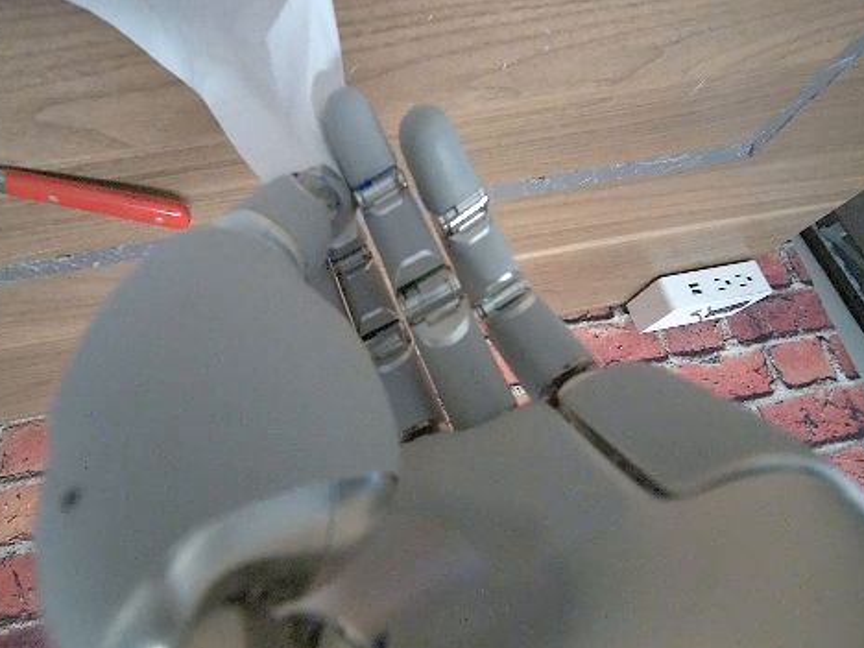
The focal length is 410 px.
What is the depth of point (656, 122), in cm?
28.7
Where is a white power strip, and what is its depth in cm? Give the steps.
Pixel: (700, 288)
Opposite edges: (694, 269), (703, 320)
Size in the image = sqrt((703 - 694)^2 + (320 - 269)^2) = 52 px
Physical size ≈ 6.6 cm
Distance from the camera = focal length * physical size / size in the image = 410 * 6.6 / 52 = 52.0 cm
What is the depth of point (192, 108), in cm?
20.7
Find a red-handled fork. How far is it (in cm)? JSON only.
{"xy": [93, 196], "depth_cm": 22.7}
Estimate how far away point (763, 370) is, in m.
0.59
